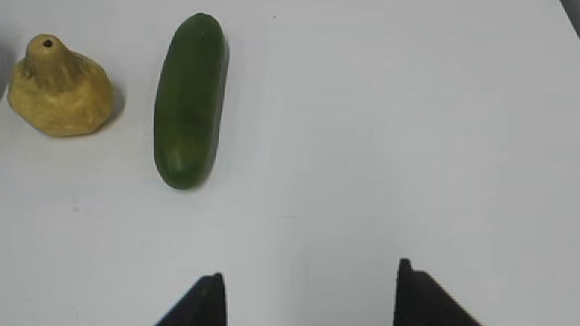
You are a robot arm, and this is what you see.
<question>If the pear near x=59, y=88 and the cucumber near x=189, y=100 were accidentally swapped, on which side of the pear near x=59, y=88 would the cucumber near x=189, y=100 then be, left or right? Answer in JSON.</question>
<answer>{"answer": "left"}</answer>
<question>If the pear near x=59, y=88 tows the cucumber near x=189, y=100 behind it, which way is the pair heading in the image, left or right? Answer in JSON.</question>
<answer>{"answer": "left"}</answer>
